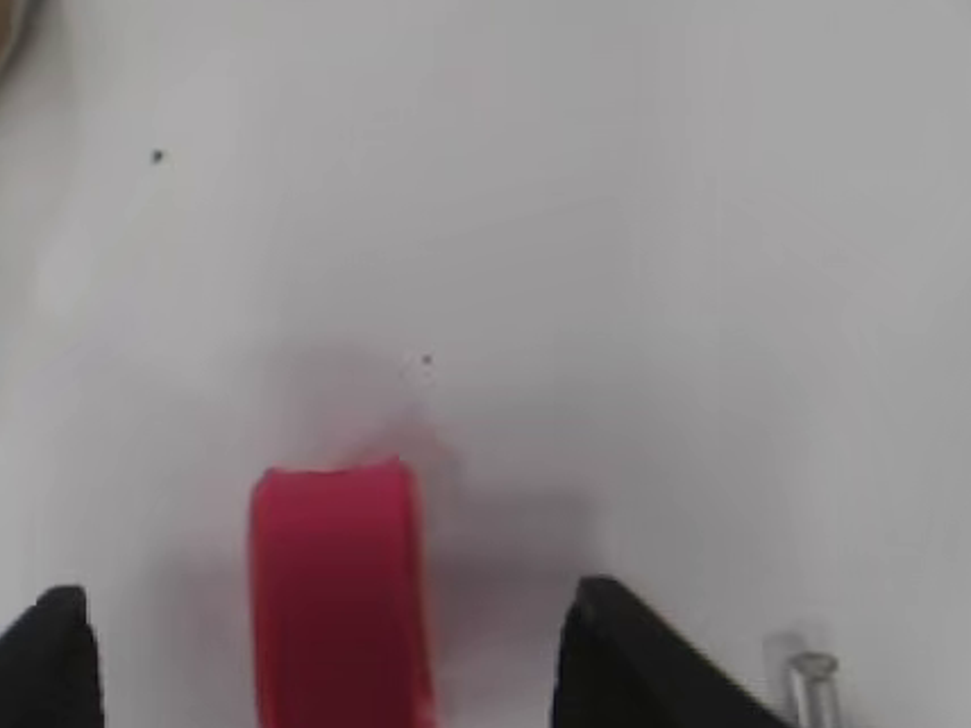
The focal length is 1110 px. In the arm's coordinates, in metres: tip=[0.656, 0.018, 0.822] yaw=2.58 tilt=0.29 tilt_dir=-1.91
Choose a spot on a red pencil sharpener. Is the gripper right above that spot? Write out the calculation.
Red pencil sharpener: pixel (343, 672)
Going straight down, the gripper lands at: (320, 614)
Offset right in the picture ≈ 0.002 m
Offset up in the picture ≈ -0.006 m
Picture right, in the arm's axes = (cos(yaw), sin(yaw)) = (cos(2.58), sin(2.58)) = (-0.846, 0.533)
Picture up, in the arm's axes = (-sin(yaw), cos(yaw)) = (-0.533, -0.846)
Move = offset right · picture right + offset up · picture up = 0.002 · (-0.846, 0.533) + (-0.006) · (-0.533, -0.846) = (0.002, 0.006) m
New position = tip + move = (0.656, 0.018) + (0.002, 0.006) = (0.658, 0.024) m
Distance to move = √(0.002² + 0.006²) = 0.006 m
Lined up (within 0.02 m)? 0.006 < 0.02, so yes
